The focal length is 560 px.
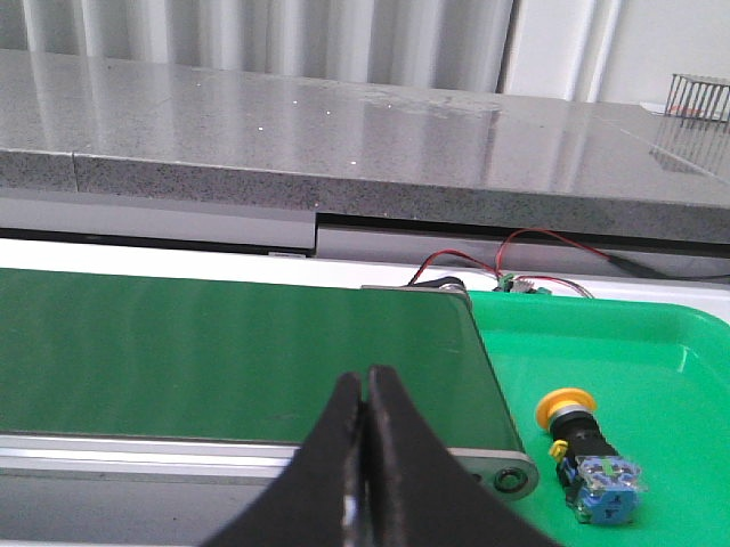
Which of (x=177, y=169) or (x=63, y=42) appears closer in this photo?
(x=177, y=169)

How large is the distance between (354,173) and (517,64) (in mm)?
566

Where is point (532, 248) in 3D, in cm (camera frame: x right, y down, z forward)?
(15.9, -1.2, 54.8)

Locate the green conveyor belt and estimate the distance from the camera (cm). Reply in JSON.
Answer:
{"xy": [228, 354], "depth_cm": 31.0}

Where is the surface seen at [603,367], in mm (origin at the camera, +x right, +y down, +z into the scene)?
(178, 80, 426)

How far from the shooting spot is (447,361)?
32.0 cm

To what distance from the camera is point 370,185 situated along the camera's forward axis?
1.662 feet

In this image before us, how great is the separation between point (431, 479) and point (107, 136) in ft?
1.842

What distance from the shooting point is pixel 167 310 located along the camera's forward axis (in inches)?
13.50

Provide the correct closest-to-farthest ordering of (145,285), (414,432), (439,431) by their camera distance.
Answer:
1. (414,432)
2. (439,431)
3. (145,285)

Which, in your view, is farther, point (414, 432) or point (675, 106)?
point (675, 106)

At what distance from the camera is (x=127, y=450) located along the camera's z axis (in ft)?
0.828

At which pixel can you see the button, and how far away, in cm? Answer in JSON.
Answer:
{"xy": [584, 447], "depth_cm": 31.5}

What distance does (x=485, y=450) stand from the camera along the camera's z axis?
260 mm

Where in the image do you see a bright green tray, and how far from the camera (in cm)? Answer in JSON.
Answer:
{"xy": [660, 354], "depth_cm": 44.4}

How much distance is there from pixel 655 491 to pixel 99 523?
0.301m

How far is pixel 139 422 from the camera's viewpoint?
0.261 metres

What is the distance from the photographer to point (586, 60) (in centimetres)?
94.5

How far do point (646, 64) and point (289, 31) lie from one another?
1.967 ft

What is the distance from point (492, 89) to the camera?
963 millimetres
